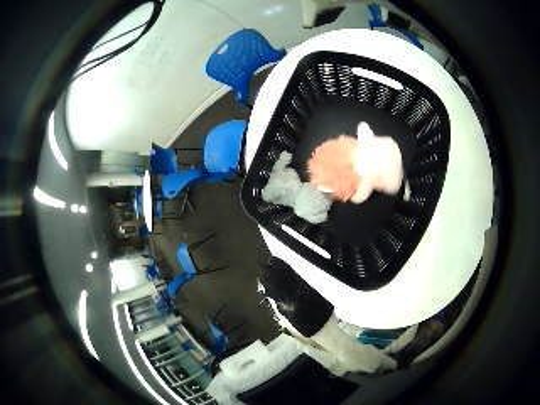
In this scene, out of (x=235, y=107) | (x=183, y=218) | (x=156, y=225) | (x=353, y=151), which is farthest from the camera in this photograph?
(x=156, y=225)

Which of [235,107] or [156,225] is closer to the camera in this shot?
[235,107]

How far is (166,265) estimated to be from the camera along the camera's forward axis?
3.51m

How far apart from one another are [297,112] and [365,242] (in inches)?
12.60

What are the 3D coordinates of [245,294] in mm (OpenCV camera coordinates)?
(-341, 1417, 1589)

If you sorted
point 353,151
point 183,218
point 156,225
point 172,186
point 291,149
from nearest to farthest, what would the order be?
point 353,151 < point 291,149 < point 172,186 < point 183,218 < point 156,225

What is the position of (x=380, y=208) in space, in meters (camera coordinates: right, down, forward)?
(0.239, 0.020, 0.214)

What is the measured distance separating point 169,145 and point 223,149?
318.6cm

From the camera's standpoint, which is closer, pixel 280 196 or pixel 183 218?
pixel 280 196

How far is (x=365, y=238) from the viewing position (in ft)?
0.76

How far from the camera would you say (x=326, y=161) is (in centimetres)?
20.3

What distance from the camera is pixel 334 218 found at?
0.881 feet

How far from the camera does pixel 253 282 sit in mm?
1503

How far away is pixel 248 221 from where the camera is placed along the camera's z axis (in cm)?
149.6

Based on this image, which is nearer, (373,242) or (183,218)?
(373,242)

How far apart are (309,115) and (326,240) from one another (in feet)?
1.00

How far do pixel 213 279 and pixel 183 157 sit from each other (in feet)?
8.15

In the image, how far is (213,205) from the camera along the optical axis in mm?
1807

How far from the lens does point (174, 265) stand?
9.738 ft

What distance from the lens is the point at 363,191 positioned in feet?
0.59

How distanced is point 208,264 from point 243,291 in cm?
82.1

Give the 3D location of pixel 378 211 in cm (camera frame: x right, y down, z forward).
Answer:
(23.6, 2.7, 21.6)

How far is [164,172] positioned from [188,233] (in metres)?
1.56
